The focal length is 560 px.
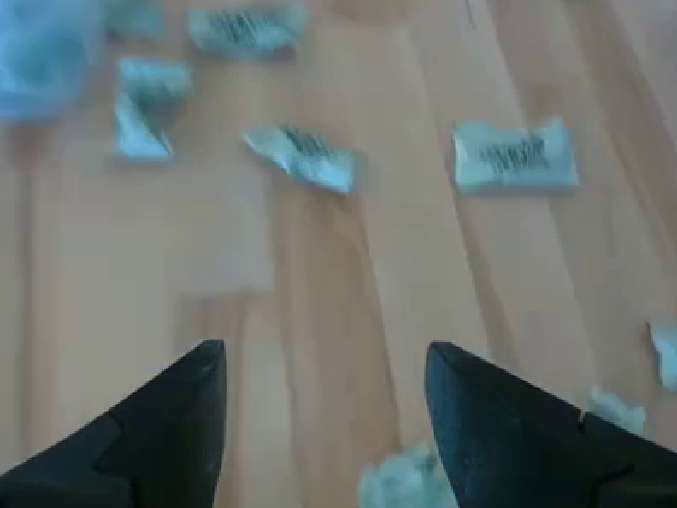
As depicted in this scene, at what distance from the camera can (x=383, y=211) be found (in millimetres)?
251

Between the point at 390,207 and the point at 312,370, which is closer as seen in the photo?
the point at 312,370

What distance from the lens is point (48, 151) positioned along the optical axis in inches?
9.04

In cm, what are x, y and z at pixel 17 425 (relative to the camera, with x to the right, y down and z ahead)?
(-11.7, 6.3, 18.9)

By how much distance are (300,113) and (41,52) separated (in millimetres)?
113

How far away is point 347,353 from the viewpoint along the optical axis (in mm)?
224

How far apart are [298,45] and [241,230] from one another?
0.340ft

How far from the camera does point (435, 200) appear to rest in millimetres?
259

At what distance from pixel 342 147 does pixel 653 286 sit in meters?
0.15

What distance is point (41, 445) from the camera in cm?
18.8

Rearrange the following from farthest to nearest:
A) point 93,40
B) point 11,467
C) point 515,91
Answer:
point 515,91
point 93,40
point 11,467

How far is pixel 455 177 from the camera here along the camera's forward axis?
0.871ft

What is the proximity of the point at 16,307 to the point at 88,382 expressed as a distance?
1.66 inches

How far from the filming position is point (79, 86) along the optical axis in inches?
9.27

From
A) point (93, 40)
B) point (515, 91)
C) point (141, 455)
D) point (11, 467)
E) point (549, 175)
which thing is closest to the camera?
point (141, 455)

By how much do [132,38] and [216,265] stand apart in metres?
0.12

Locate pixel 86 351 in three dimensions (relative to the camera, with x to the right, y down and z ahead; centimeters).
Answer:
(-9.7, 3.8, 20.3)

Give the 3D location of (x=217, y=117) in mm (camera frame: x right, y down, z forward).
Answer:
(-56, -63, 252)

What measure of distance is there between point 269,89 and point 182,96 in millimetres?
41

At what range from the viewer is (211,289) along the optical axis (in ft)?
0.73

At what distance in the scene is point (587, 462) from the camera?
2.52 inches

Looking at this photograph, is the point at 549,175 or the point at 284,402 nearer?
the point at 284,402

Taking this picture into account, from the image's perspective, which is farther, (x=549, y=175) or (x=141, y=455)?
(x=549, y=175)
